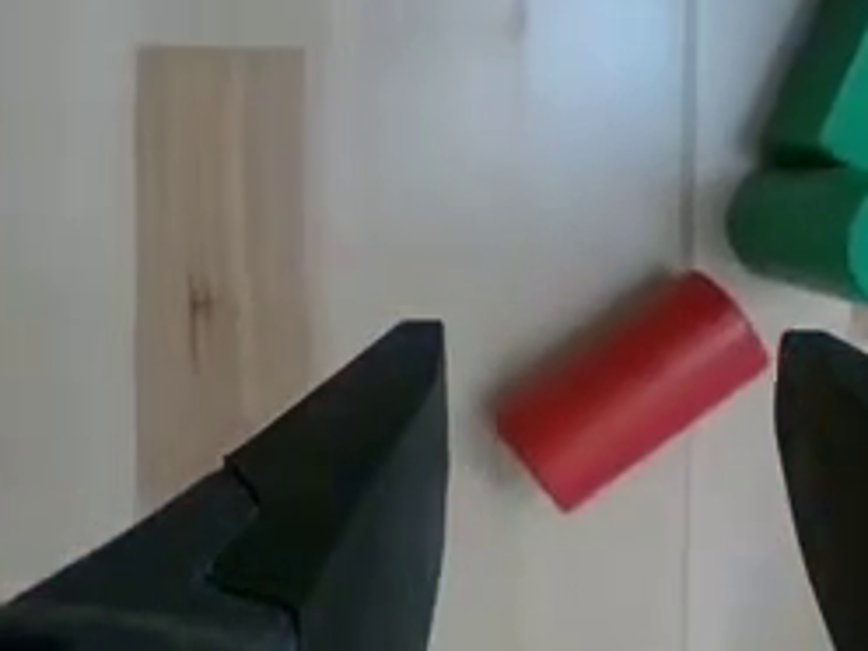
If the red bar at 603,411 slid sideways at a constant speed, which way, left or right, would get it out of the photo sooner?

right

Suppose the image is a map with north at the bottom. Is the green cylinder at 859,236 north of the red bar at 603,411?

no

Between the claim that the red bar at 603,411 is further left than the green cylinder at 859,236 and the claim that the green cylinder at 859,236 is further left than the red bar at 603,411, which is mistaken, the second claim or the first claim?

the second claim

